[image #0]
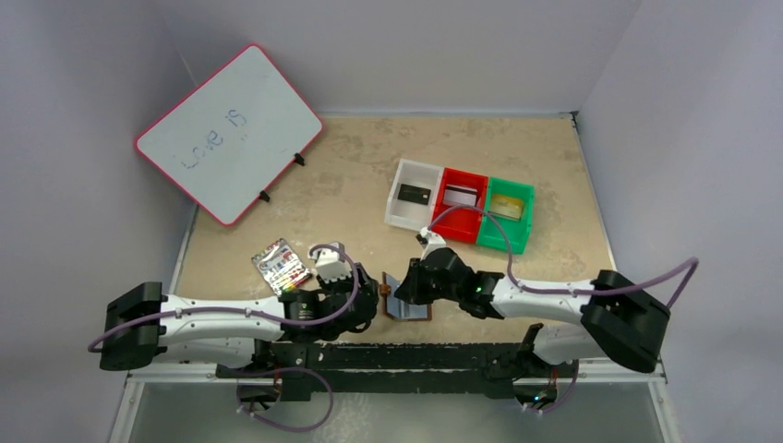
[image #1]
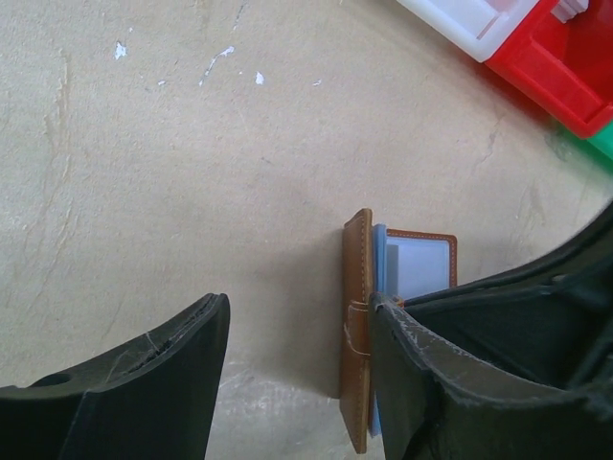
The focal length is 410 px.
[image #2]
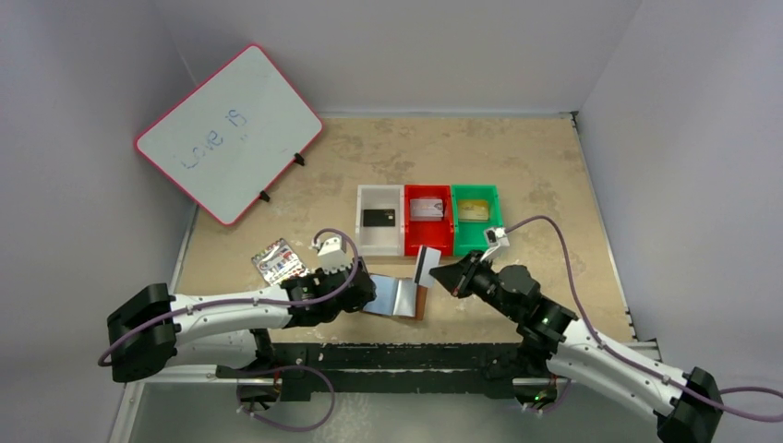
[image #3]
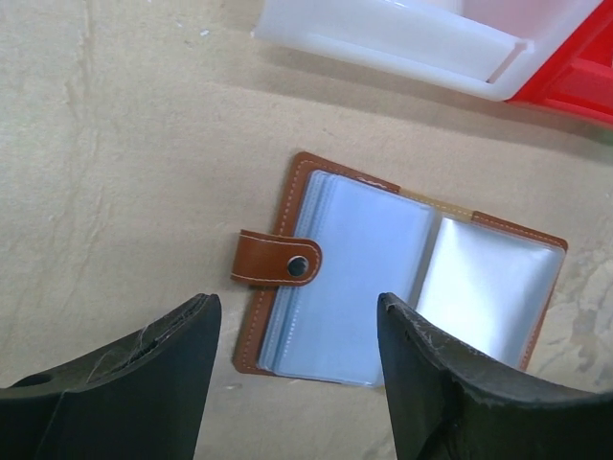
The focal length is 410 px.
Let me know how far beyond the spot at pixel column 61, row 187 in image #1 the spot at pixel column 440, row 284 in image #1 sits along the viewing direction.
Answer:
7.7 centimetres
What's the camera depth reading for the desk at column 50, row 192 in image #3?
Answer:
15.3 centimetres
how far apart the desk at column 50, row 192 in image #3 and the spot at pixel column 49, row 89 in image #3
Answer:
3.7 centimetres
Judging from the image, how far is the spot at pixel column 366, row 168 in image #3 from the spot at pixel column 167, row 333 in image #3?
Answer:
13.0 centimetres
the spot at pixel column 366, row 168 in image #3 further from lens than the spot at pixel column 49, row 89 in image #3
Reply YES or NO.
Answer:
YES
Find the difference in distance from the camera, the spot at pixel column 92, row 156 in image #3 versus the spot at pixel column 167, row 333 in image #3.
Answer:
5.6 centimetres
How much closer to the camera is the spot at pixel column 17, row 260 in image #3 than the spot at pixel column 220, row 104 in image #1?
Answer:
7.0 centimetres
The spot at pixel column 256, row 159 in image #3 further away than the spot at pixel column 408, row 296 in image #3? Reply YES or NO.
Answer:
NO
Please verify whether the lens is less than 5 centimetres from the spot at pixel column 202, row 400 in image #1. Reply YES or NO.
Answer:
NO
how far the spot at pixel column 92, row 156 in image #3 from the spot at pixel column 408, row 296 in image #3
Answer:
15.5 centimetres
